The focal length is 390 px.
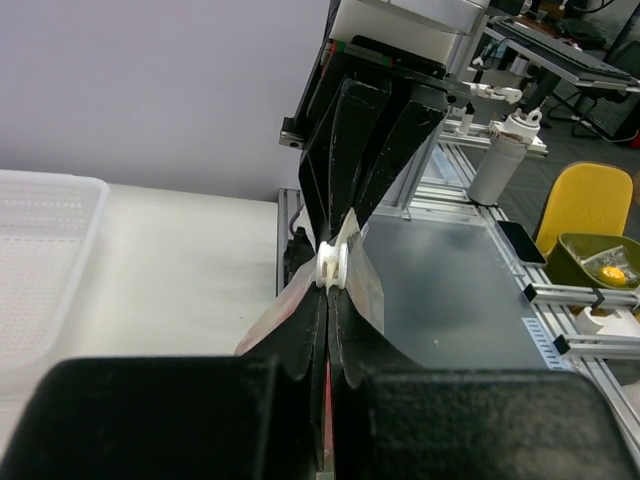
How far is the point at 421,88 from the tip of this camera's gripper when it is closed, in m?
0.11

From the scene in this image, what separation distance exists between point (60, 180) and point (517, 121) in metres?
1.29

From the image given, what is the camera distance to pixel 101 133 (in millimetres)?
768

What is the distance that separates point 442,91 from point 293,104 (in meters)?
0.62

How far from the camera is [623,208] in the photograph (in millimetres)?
1567

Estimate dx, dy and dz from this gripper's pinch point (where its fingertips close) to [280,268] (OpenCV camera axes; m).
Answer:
(-0.083, 0.032, 0.567)

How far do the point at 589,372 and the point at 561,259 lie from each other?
0.84 metres

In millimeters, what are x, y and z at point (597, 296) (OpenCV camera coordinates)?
(573, 117, 813)

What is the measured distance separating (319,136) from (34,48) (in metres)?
0.71

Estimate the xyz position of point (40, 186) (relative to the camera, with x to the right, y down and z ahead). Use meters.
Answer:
(-0.455, -0.087, 0.618)

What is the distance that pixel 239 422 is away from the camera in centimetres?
3.1

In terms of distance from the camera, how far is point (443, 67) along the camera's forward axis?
7.59 inches

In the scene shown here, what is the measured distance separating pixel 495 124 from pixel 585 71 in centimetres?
64.8

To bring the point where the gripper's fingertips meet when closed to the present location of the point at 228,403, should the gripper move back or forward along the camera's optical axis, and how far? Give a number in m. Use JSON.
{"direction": "back", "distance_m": 0.117}

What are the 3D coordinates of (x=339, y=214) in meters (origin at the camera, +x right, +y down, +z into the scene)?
(0.008, -0.015, 0.218)

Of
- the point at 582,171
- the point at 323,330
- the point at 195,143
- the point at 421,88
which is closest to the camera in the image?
the point at 323,330

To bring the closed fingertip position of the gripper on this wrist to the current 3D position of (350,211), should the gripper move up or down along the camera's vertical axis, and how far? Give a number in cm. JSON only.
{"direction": "up", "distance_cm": 3.5}

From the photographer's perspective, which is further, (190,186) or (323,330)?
(190,186)

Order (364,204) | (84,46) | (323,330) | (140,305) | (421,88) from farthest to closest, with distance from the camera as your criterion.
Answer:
(84,46)
(140,305)
(364,204)
(421,88)
(323,330)

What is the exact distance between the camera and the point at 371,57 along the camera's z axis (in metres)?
0.18

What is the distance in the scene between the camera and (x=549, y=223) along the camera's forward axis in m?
1.51

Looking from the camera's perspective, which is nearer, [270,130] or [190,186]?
[270,130]

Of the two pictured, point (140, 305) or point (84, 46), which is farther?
point (84, 46)

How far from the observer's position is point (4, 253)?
612 mm

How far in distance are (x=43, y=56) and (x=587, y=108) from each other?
5427mm

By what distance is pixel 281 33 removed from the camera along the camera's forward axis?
68.3 cm

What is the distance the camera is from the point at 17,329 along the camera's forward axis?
1.727 ft
